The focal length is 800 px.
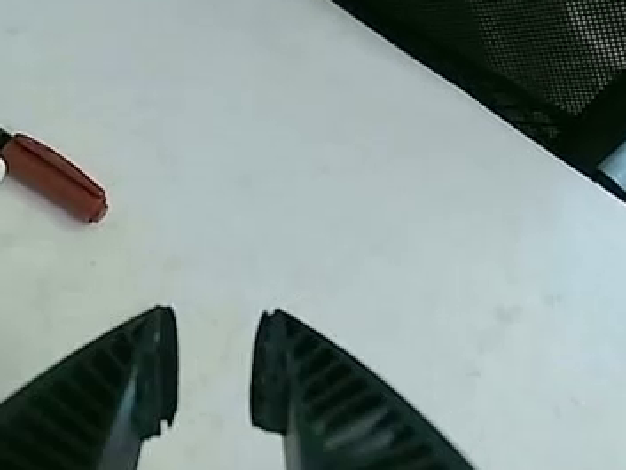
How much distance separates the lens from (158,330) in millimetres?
127

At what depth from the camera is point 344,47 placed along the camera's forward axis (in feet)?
1.508

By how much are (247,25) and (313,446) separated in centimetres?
35.7

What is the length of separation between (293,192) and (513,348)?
0.382ft

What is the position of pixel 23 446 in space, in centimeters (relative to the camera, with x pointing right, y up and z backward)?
(-3.5, -2.6, -9.6)

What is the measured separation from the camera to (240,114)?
0.373 metres

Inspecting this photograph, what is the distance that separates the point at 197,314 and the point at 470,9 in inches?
16.99

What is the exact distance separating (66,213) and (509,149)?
0.913 ft

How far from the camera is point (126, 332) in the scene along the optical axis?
0.124 meters

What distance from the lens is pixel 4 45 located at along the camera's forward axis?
32.8cm

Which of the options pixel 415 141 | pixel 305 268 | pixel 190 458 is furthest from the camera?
pixel 415 141

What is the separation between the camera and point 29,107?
309mm

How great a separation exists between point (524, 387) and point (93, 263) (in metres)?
0.185

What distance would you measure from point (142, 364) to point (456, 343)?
0.240m

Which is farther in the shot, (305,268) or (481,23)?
(481,23)

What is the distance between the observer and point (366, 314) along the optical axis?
0.326 meters

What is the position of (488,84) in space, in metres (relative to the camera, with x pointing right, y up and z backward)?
(0.142, 0.123, -0.662)

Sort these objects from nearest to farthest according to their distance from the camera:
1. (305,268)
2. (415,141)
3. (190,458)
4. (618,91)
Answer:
(190,458) → (305,268) → (415,141) → (618,91)

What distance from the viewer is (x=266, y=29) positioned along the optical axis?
0.434 metres

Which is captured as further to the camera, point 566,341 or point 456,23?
point 456,23

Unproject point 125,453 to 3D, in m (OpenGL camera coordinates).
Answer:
(-0.026, -0.030, -0.109)

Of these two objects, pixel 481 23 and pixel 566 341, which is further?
pixel 481 23

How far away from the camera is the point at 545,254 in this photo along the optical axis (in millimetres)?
416
